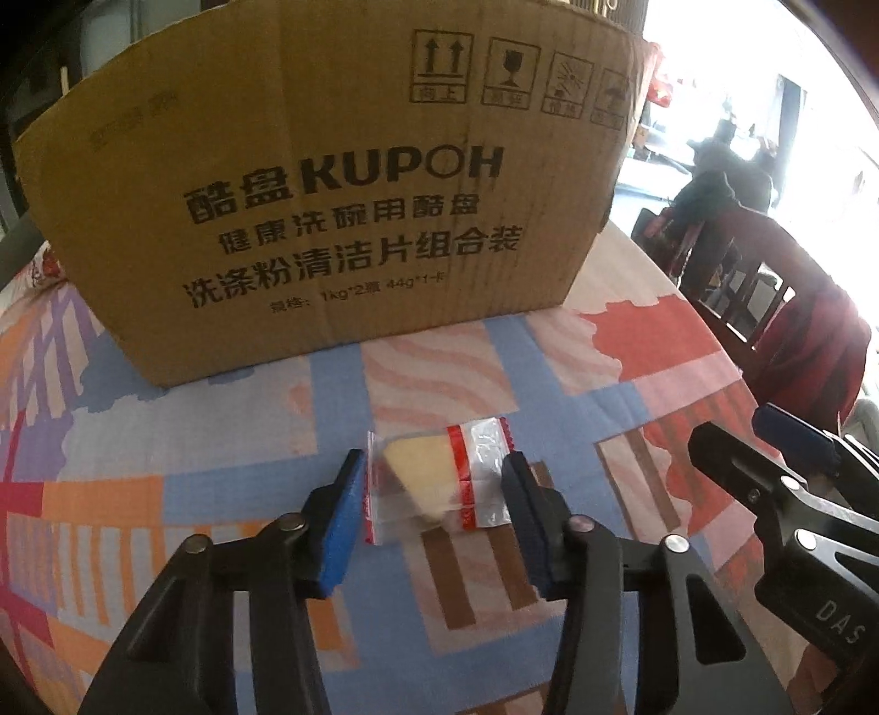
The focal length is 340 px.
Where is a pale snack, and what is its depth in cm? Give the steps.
Position in the image: (422, 462)
Endpoints: (404, 488), (454, 455)
Apparent size = sqrt((454 - 404)**2 + (488 - 455)**2) = 60 px
True size ~ 2.2 cm
Distance from the camera = focal length * true size / apparent size = 340 * 2.2 / 60 = 12.5 cm
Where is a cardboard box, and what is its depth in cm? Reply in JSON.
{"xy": [273, 180], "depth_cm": 7.9}
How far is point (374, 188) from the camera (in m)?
0.094
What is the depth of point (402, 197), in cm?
9.9
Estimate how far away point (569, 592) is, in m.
0.061
